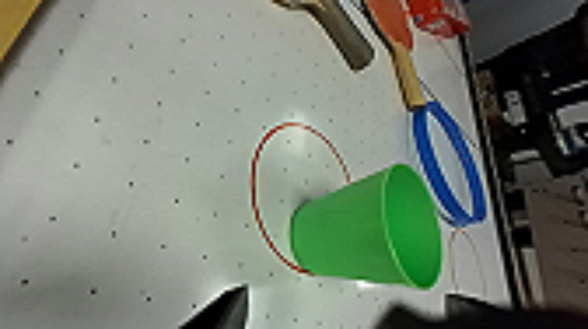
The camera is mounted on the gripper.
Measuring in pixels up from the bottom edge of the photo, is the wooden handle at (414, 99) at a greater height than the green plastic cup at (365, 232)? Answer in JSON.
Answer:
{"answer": "yes"}
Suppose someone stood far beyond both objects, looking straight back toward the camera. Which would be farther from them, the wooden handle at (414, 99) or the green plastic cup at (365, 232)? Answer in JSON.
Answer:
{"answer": "the green plastic cup"}
